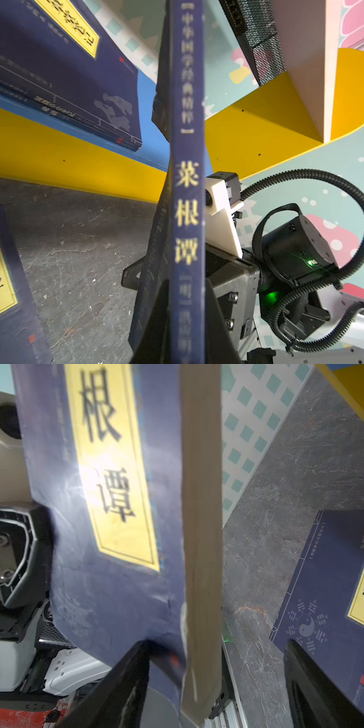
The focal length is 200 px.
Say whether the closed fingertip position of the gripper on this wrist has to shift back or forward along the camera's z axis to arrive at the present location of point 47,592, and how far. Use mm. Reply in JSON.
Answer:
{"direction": "forward", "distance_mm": 58}

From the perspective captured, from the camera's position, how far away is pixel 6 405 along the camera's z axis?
6.21 inches

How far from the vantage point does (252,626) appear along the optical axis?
32.5 cm

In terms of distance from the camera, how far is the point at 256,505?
41.3cm

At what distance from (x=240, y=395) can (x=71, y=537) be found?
0.53m

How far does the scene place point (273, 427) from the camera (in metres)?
0.50

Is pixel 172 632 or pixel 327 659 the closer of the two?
pixel 172 632

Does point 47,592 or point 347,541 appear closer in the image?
point 47,592

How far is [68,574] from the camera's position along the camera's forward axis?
0.12 metres

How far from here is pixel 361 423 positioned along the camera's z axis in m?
0.24

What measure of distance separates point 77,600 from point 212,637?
0.252 feet

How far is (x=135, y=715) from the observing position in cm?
8.9

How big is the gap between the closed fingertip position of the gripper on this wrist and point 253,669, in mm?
255

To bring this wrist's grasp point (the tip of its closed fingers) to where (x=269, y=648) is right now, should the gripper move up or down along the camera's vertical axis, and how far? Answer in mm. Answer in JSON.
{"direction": "down", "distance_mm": 92}

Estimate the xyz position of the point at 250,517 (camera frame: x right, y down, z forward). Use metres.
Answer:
(0.150, -0.057, 0.420)

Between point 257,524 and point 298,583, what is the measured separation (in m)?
0.16

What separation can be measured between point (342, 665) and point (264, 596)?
0.14 meters

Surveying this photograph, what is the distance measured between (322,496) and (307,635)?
184 millimetres

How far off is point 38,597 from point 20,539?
0.123ft

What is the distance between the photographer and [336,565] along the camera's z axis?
213 millimetres

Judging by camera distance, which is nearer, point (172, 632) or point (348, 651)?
point (172, 632)

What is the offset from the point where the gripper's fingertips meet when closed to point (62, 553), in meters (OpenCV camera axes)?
(-0.073, -0.044, 0.019)

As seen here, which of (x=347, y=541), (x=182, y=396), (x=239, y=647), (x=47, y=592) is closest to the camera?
(x=182, y=396)

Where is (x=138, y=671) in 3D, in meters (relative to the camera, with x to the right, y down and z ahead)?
(-0.016, 0.046, 0.086)

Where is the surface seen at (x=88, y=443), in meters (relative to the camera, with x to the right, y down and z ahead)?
(-0.030, -0.032, 0.074)

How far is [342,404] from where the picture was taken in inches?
10.96

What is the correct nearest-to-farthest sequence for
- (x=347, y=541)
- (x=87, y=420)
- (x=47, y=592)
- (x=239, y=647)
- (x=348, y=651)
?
(x=87, y=420)
(x=47, y=592)
(x=348, y=651)
(x=347, y=541)
(x=239, y=647)
